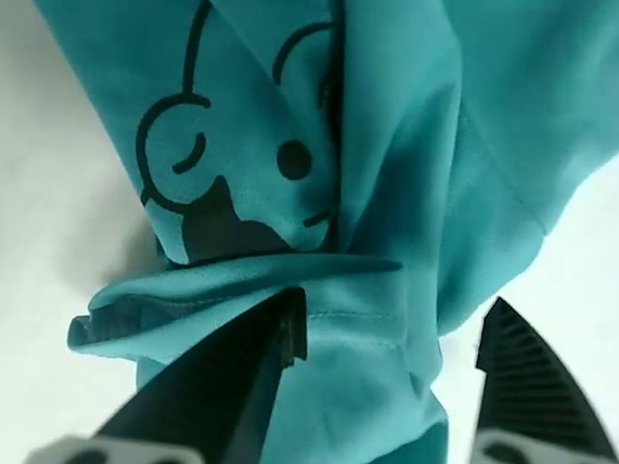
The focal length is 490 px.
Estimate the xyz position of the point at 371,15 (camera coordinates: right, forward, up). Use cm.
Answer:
(1.5, 11.7, 5.2)

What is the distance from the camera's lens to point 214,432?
0.276ft

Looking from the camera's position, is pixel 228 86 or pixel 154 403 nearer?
pixel 154 403

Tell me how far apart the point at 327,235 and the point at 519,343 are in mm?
57

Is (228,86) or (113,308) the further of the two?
(113,308)

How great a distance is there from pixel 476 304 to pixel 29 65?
0.473 feet

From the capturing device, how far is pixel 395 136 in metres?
0.131

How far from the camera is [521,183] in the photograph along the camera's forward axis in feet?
0.462

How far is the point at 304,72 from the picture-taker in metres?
0.124

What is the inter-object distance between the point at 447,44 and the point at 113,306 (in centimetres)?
12.1

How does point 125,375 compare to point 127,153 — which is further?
point 125,375

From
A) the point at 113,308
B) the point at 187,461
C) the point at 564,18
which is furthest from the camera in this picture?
the point at 113,308

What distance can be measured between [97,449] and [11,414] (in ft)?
0.454

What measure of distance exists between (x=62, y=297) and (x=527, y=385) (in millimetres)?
143

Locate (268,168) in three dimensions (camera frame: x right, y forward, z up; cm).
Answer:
(-1.1, 13.2, 1.7)

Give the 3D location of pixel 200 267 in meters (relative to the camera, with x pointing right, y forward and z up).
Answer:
(-0.031, 0.139, -0.010)

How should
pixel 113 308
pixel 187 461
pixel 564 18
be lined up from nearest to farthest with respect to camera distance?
pixel 187 461 → pixel 564 18 → pixel 113 308

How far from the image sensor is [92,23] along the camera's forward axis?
12.6 centimetres

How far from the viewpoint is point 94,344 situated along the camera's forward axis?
0.150 metres

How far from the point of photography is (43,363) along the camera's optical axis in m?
0.176

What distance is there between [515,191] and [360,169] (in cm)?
4.8

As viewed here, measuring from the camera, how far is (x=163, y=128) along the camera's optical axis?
13.0cm

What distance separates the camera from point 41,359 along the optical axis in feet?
0.574
